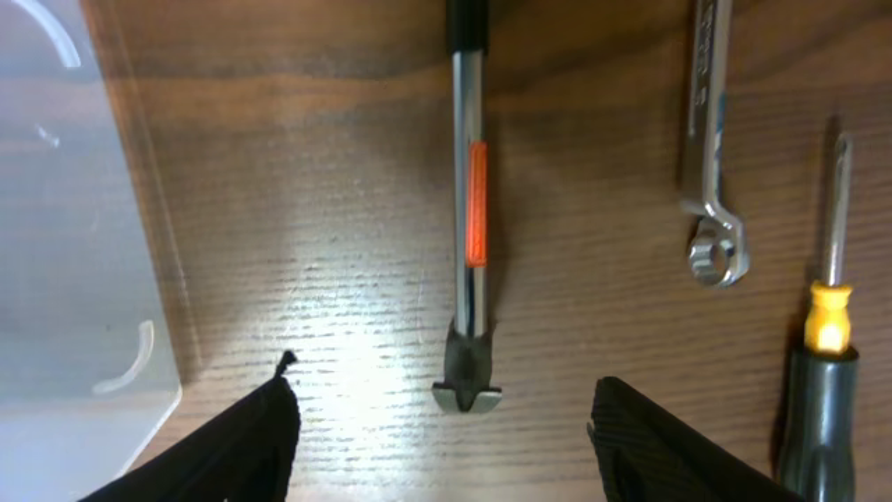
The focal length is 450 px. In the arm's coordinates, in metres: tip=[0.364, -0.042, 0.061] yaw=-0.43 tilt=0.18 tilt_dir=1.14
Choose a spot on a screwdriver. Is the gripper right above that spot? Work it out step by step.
Screwdriver: pixel (821, 354)
Spot straight below the gripper: (442, 294)
Gap right in the picture ≈ 0.132 m
Gap up in the picture ≈ -0.017 m
Picture right, in the arm's axes = (cos(yaw), sin(yaw)) = (cos(-0.43), sin(-0.43)) = (0.909, -0.417)
Picture up, in the arm's axes = (-sin(yaw), cos(yaw)) = (0.417, 0.909)
Move = gap right × picture right + gap up × picture up = 0.132 × (0.909, -0.417) + (-0.017) × (0.417, 0.909) = (0.113, -0.070) m
New position = tip + move = (0.364, -0.042) + (0.113, -0.070) = (0.477, -0.112) m
Length of the move = √(0.113² + (-0.070)²) = 0.133 m
Lined up (within 0.02 m)? 0.133 ≥ 0.02, so no
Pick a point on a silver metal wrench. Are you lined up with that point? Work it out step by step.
Silver metal wrench: pixel (711, 155)
Spot straight below the gripper: (442, 294)
Gap right in the picture ≈ 0.082 m
Gap up in the picture ≈ 0.052 m
Picture right, in the arm's axes = (cos(yaw), sin(yaw)) = (cos(-0.43), sin(-0.43)) = (0.909, -0.417)
Picture up, in the arm's axes = (-sin(yaw), cos(yaw)) = (0.417, 0.909)
Move = gap right × picture right + gap up × picture up = 0.082 × (0.909, -0.417) + 0.052 × (0.417, 0.909) = (0.096, 0.013) m
New position = tip + move = (0.364, -0.042) + (0.096, 0.013) = (0.460, -0.029) m
Length of the move = √(0.096² + 0.013²) = 0.097 m
Lined up (within 0.02 m)? 0.097 ≥ 0.02, so no
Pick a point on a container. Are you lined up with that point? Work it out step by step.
Container: pixel (70, 237)
Spot straight below the gripper: (442, 294)
Gap right in the picture ≈ -0.136 m
Gap up in the picture ≈ 0.020 m
Picture right, in the arm's axes = (cos(yaw), sin(yaw)) = (cos(-0.43), sin(-0.43)) = (0.909, -0.417)
Picture up, in the arm's axes = (-sin(yaw), cos(yaw)) = (0.417, 0.909)
Move = gap right × picture right + gap up × picture up = -0.136 × (0.909, -0.417) + 0.020 × (0.417, 0.909) = (-0.115, 0.075) m
New position = tip + move = (0.364, -0.042) + (-0.115, 0.075) = (0.249, 0.033) m
Length of the move = √((-0.115)² + 0.075²) = 0.137 m
Lined up (within 0.02 m)? 0.137 ≥ 0.02, so no
